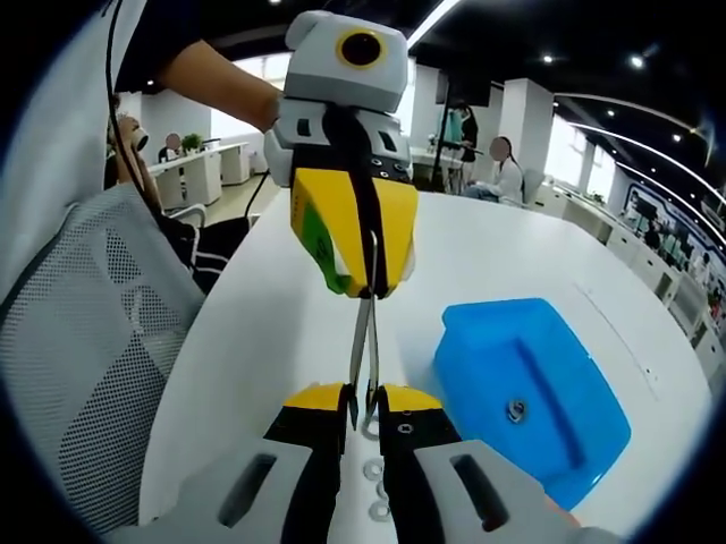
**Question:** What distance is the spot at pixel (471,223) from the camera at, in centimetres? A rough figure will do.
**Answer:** ~48 cm

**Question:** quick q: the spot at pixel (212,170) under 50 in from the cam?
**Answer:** no

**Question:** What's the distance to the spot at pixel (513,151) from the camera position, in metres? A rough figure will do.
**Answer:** ~2.95 m

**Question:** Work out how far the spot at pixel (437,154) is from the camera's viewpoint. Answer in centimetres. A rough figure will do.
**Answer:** ~162 cm

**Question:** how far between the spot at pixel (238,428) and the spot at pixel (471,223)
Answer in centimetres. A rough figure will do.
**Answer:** ~53 cm

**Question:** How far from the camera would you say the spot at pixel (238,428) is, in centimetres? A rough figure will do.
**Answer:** ~12 cm

